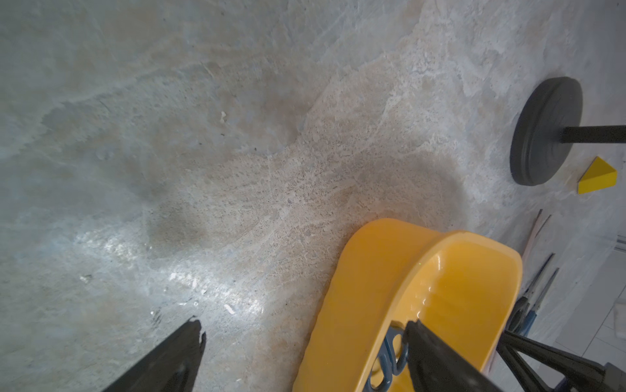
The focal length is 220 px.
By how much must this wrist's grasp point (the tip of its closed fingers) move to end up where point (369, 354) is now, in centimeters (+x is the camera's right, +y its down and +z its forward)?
(3.5, 2.6, 2.5)

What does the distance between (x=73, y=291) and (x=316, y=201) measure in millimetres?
136

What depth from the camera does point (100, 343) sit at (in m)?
0.12

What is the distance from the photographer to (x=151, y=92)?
0.10 meters

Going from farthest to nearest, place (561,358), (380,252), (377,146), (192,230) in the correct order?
(561,358) → (377,146) → (380,252) → (192,230)

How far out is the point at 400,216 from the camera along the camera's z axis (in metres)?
0.19

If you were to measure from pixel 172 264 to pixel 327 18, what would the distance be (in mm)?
157

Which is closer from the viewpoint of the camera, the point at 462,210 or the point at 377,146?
the point at 377,146

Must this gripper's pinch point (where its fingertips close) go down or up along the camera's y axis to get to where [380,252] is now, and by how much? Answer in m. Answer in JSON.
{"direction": "up", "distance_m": 0.022}

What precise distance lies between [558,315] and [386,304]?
0.70m

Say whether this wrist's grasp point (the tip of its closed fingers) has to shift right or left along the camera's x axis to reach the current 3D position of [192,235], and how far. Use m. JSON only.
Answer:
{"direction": "left", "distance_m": 0.064}

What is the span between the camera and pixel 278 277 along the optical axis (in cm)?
15.5

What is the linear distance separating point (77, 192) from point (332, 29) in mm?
152

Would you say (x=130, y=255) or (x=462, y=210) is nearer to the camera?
(x=130, y=255)

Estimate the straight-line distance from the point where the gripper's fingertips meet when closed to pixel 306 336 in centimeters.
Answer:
9.9

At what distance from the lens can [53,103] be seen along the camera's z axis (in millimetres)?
89

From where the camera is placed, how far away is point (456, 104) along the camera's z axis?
187 mm

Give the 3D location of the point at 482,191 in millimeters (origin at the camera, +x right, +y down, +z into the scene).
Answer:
(194, -14, 240)

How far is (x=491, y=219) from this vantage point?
0.26m

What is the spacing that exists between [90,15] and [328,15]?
0.360 feet

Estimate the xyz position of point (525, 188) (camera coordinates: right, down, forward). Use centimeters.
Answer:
(28.1, -2.0, 28.0)

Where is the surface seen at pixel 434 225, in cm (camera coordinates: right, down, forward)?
(12.8, 2.0, 21.7)

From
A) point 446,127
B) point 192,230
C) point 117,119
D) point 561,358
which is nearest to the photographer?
point 117,119

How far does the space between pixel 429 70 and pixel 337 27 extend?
8.4 centimetres

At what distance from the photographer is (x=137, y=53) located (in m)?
0.10

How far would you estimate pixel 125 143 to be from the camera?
10.1 cm
